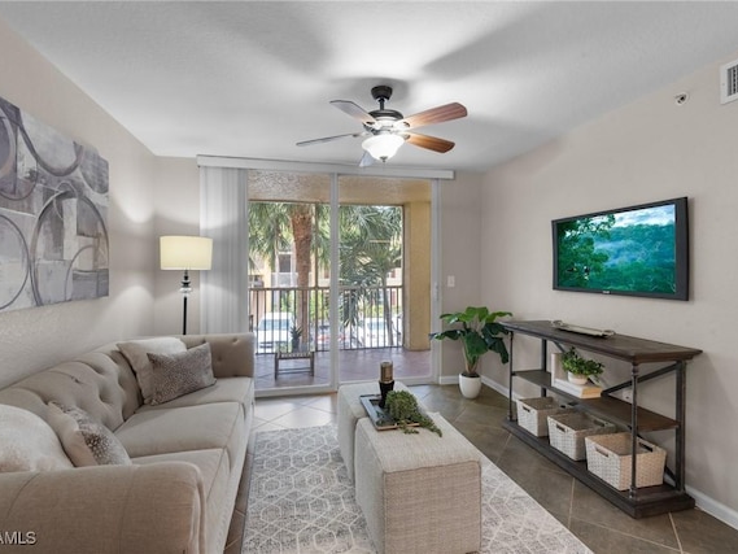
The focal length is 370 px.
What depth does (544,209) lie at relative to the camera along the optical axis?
3416mm

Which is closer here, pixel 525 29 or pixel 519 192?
pixel 525 29

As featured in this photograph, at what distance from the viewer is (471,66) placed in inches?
82.8

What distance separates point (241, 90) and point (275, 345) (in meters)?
2.76

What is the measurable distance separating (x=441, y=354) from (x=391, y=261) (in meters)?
1.26

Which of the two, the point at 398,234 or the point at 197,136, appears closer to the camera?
the point at 197,136

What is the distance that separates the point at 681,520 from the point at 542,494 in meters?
0.67

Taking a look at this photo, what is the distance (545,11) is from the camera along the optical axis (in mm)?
1663

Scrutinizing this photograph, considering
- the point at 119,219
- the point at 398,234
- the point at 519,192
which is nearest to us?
the point at 119,219

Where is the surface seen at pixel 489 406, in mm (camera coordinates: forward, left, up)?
(3662, -1181, -1273)

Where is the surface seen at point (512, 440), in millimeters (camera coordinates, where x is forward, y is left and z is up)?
(2934, -1128, -1284)

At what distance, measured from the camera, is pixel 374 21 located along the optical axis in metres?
1.69

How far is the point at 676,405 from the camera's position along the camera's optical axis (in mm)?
2177

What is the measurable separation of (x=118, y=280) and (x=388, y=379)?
229cm

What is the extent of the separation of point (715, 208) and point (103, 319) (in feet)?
12.9

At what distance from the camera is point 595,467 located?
7.51ft

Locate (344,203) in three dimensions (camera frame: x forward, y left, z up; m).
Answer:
(4.23, 0.29, 0.85)

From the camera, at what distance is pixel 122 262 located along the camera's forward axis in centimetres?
297

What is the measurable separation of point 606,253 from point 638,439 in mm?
1241

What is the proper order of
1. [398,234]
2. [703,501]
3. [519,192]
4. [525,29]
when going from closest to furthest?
[525,29], [703,501], [519,192], [398,234]

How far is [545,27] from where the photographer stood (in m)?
1.78

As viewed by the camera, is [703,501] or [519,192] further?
[519,192]

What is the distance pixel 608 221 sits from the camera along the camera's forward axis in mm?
2682
